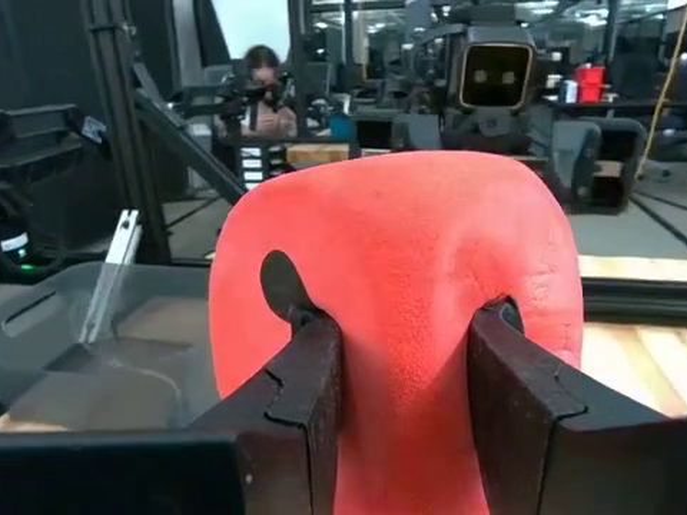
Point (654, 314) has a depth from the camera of 0.455 meters.
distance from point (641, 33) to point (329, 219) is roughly 4.623 meters
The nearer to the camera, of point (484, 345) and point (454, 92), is point (484, 345).
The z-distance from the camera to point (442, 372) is 0.088 meters.
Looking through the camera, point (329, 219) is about 0.101 meters away.
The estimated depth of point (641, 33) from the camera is 3.603 meters.
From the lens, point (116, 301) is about 0.474 meters away.
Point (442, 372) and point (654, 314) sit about 0.473 meters from each other.
